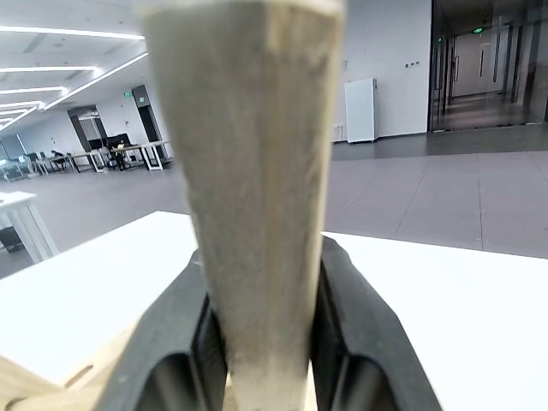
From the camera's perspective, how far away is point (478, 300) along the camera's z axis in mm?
289

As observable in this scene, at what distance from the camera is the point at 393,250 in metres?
0.400

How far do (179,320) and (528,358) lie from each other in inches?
12.21

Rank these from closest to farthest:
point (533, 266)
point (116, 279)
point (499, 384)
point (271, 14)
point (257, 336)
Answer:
point (271, 14), point (257, 336), point (499, 384), point (533, 266), point (116, 279)

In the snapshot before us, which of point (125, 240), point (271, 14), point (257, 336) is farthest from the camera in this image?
point (125, 240)

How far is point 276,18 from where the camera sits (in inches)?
1.59

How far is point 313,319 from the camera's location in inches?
2.49

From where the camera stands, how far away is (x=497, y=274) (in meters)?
0.316

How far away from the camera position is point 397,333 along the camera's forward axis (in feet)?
0.183

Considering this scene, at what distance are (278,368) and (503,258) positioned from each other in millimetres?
405

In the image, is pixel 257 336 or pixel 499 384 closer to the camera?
pixel 257 336

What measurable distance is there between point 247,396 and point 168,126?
2.87 inches

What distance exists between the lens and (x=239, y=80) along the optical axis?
4.3cm

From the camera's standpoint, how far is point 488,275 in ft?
1.044

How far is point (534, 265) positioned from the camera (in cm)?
31.5

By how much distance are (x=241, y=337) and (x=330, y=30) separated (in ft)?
0.211

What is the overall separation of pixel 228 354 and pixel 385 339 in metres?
0.037

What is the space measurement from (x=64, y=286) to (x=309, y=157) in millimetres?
591

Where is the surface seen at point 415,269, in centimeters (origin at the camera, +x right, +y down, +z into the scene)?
(19.3, 6.6, 35.2)

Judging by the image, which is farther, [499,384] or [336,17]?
[499,384]

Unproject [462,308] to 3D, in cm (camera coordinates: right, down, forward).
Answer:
(20.7, 9.6, 28.4)

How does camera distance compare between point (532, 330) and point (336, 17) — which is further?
point (532, 330)

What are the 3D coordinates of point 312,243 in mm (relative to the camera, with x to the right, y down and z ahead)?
(8, 5, 55)
